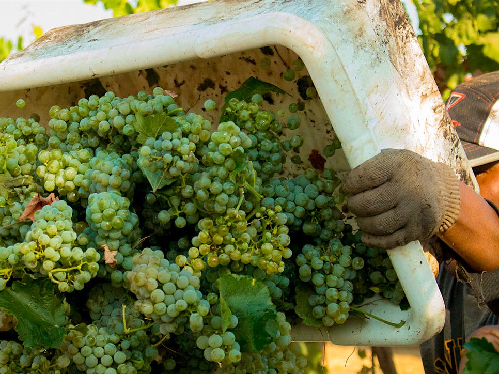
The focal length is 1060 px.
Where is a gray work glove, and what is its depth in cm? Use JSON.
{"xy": [402, 198], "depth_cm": 137.8}
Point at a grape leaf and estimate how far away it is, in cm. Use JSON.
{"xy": [248, 311], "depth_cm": 138.1}
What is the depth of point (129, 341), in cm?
138.7
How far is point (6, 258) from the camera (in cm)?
138.1
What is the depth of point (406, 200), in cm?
137.9
